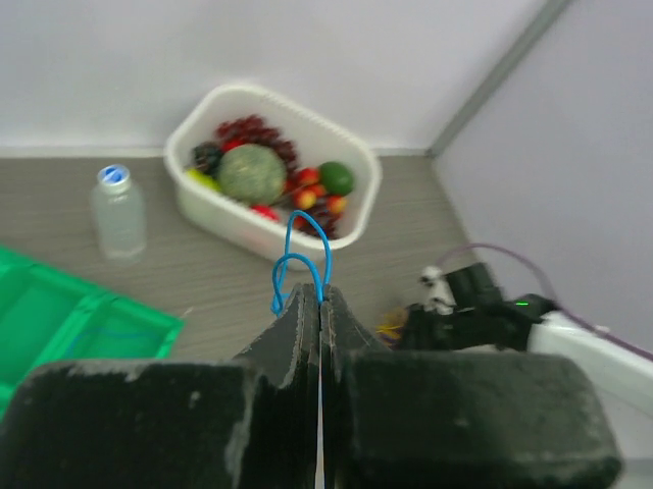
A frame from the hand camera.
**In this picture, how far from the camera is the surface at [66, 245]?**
Somewhere near 63.6 centimeters.

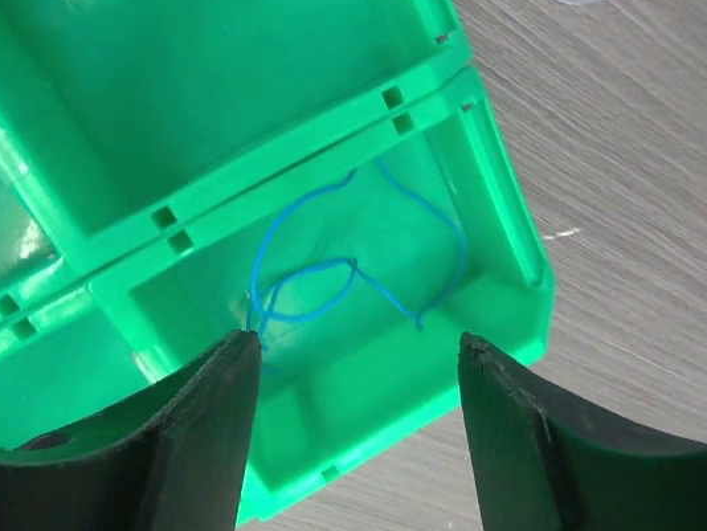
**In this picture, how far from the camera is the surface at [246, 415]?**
Somewhere near 13.6 centimeters.

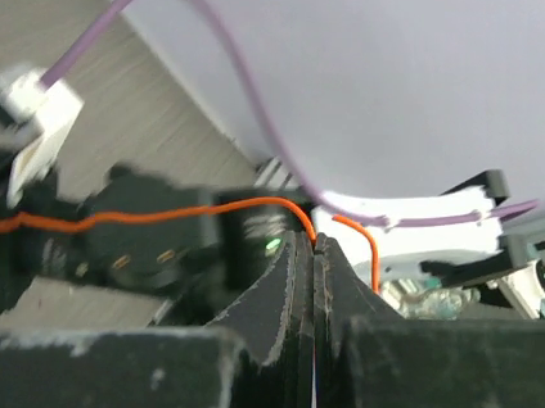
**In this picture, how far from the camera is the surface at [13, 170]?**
Somewhere near 31.8 centimeters.

